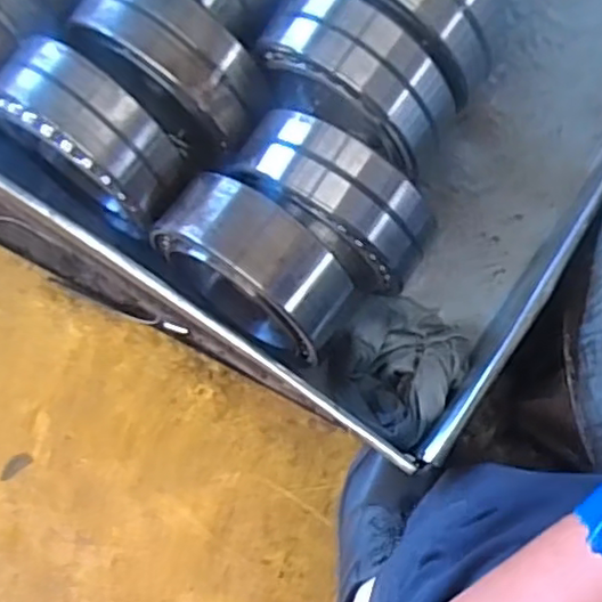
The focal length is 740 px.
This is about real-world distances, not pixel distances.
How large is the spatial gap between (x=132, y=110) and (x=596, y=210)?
1.211 feet

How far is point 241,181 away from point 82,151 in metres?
0.120

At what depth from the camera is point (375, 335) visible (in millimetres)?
676

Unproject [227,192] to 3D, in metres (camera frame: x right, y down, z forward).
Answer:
(-0.056, -0.078, 0.572)

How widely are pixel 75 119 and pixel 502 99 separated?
39.9 centimetres

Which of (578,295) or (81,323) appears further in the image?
(81,323)

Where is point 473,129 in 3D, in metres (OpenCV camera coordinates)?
(0.163, -0.157, 0.737)

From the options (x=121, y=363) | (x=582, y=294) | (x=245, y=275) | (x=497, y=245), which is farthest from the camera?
(x=121, y=363)

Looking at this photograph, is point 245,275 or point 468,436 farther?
point 468,436

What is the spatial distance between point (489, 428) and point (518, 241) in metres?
0.192

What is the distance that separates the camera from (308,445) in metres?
0.791

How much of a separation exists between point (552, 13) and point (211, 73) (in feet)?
1.159

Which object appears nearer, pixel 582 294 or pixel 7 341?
pixel 582 294

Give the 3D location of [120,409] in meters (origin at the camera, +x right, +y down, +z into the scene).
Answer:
(-0.199, 0.122, 0.798)

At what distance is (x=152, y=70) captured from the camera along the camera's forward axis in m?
0.582

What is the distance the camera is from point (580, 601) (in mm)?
265

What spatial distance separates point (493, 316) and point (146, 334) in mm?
367

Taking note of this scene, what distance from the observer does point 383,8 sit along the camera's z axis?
23.52 inches

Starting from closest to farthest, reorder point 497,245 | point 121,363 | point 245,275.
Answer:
point 245,275
point 497,245
point 121,363

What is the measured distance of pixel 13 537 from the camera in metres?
0.770

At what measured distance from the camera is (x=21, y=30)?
0.627 metres

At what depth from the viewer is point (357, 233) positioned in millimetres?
572

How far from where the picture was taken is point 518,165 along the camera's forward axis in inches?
28.45
